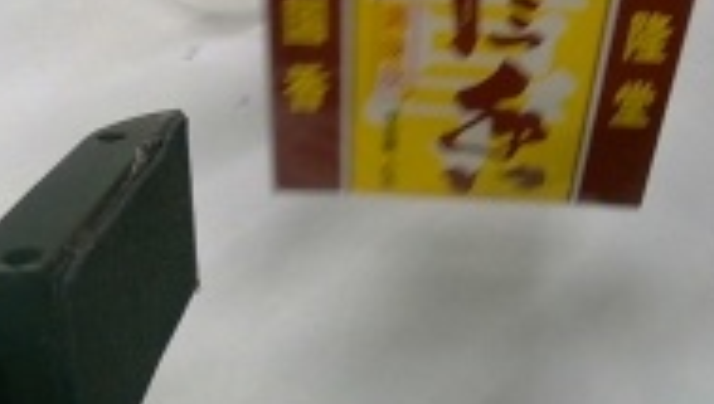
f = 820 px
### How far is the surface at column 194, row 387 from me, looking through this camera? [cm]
20.0 cm or so.

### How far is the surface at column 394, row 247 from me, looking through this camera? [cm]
26.6 cm or so.

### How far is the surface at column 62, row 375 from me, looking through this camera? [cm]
7.2 cm or so.

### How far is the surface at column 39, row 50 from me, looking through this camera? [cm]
27.9 cm or so.

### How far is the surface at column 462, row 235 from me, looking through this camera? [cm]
27.0 cm or so.

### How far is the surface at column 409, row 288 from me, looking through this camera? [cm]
25.6 cm or so.

